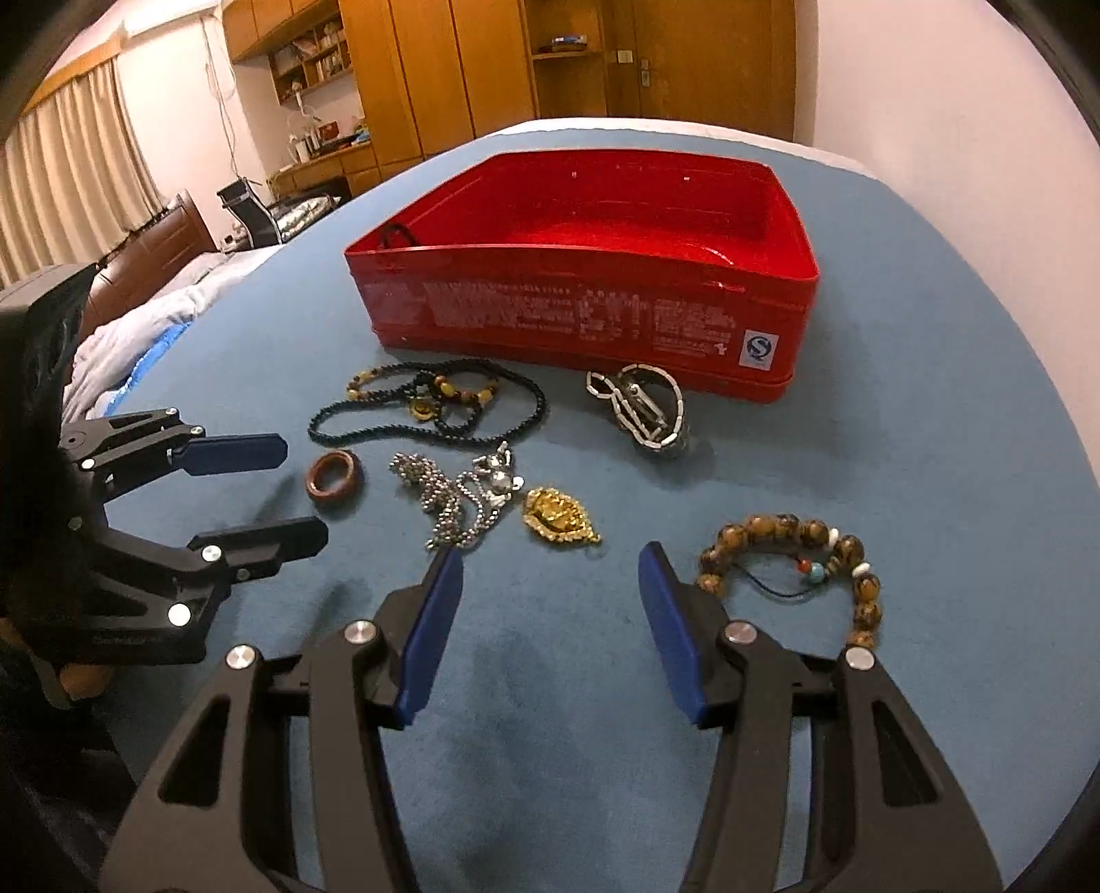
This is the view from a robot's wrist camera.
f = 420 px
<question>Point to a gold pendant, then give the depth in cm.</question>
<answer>559,517, 15.3 centimeters</answer>
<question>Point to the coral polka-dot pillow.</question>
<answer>Not in frame</answer>
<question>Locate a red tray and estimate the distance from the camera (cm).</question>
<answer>592,303, 17.8 centimeters</answer>
